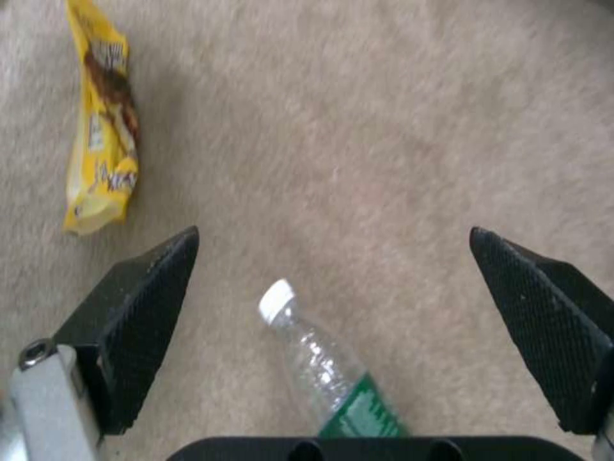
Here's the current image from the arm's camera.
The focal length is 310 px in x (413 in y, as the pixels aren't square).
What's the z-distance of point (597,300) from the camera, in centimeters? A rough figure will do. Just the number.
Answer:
8
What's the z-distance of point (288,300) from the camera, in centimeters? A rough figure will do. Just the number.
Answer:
28
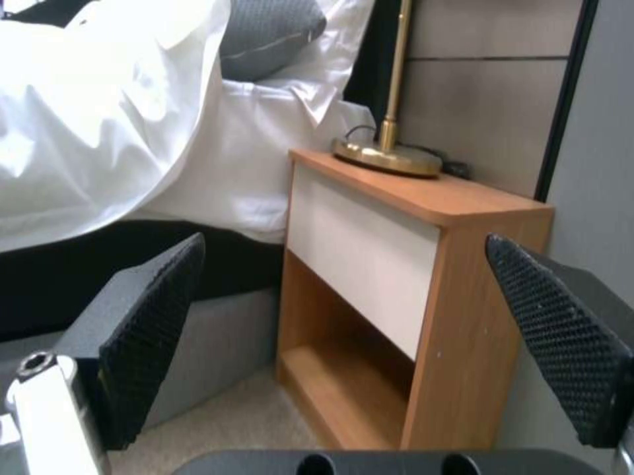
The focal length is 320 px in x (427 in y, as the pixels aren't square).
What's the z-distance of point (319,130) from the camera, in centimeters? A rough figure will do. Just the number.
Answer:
65
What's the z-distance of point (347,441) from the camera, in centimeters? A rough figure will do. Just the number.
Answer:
62
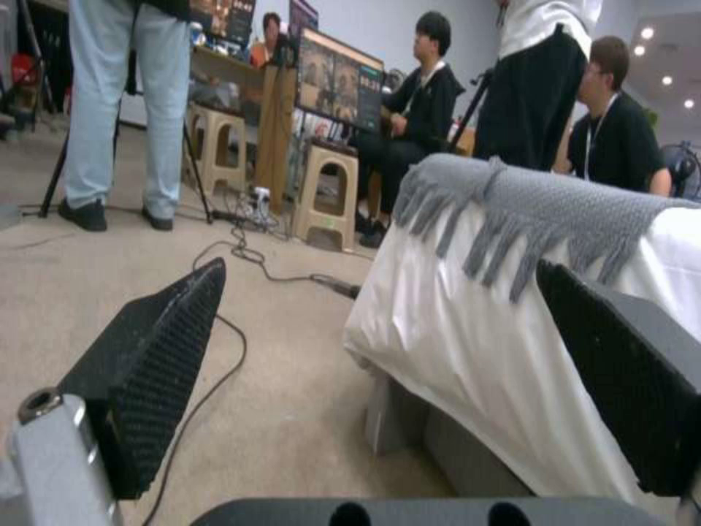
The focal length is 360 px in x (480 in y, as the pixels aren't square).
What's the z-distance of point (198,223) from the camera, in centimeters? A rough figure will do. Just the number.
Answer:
168
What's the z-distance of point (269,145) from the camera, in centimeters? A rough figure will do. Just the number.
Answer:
225
